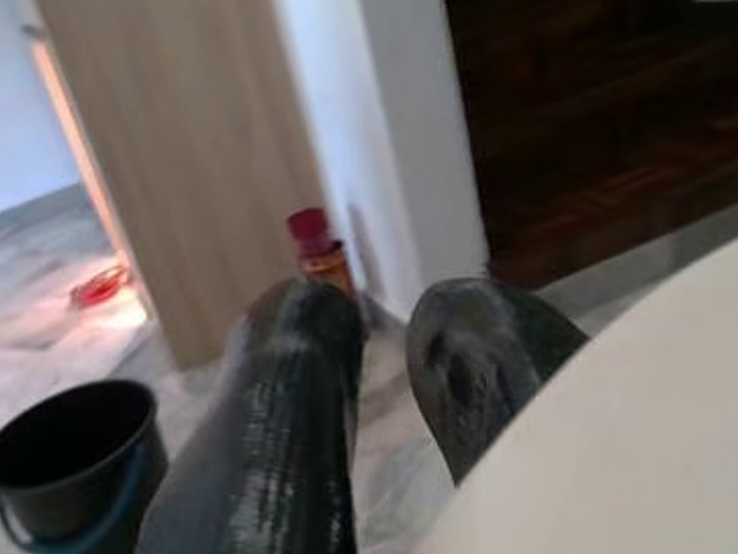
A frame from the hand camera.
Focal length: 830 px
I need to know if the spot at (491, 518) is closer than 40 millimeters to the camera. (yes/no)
No
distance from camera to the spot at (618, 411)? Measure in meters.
0.081 meters
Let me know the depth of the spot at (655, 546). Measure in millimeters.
71 millimeters
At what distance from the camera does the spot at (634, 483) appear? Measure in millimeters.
76 millimeters
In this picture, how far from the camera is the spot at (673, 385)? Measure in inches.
3.1 inches
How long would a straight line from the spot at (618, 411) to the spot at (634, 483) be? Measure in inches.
0.3 inches
